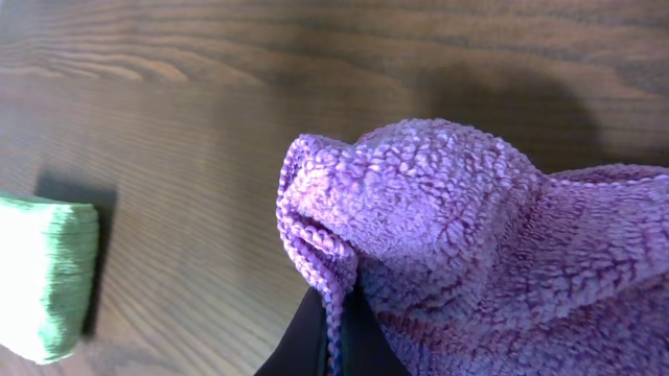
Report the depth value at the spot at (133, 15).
30.0cm
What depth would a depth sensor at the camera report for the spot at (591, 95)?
12.0cm
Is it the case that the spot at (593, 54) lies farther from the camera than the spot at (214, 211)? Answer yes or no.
no
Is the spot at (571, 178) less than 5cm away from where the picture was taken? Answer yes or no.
no
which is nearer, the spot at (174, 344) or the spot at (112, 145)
the spot at (174, 344)
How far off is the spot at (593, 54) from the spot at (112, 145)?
32.9cm
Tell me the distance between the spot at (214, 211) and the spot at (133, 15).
21.7cm
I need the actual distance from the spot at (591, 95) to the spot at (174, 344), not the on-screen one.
25.4cm
